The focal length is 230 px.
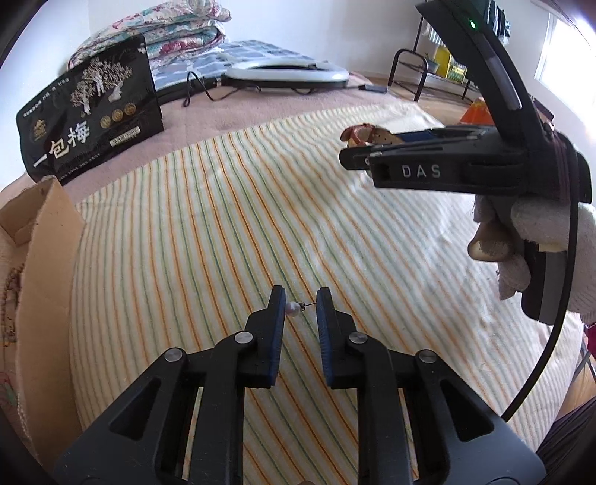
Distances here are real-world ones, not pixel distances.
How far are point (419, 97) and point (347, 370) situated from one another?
2.078 m

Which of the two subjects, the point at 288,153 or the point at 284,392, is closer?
the point at 284,392

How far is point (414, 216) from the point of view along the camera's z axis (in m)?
0.186

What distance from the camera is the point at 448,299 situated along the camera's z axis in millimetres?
143

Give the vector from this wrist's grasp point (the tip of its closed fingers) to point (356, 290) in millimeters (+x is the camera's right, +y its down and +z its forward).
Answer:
(38, 1, 13)

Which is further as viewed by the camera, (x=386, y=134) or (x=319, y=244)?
(x=386, y=134)

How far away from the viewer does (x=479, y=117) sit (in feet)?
3.297

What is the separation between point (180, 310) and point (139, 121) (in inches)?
10.21

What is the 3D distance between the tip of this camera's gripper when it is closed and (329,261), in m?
0.036

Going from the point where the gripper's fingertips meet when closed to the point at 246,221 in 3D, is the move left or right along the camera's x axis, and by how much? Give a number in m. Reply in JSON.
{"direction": "left", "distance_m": 0.039}

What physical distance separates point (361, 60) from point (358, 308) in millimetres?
2079

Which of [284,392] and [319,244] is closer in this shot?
[284,392]

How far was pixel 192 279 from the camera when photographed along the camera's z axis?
0.451 ft

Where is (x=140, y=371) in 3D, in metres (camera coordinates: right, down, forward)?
(-0.096, 0.082, 0.096)

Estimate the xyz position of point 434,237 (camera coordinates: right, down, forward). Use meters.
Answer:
(0.118, 0.002, 0.175)

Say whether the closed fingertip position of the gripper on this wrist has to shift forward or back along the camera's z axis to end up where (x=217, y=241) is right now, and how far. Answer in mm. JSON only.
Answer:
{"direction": "forward", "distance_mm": 26}

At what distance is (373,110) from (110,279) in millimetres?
394

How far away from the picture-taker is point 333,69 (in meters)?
0.409

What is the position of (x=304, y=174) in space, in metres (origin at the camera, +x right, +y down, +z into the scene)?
(0.005, -0.055, 0.203)

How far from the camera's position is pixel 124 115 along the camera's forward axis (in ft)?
0.666

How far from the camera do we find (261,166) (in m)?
0.206

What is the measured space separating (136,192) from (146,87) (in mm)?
155

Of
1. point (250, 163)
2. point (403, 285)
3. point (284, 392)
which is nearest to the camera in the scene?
point (284, 392)

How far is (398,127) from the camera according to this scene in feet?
0.939

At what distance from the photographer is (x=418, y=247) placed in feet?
0.551

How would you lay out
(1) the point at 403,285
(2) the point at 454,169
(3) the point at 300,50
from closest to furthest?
(2) the point at 454,169 < (1) the point at 403,285 < (3) the point at 300,50

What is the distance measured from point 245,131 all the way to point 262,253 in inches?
6.50
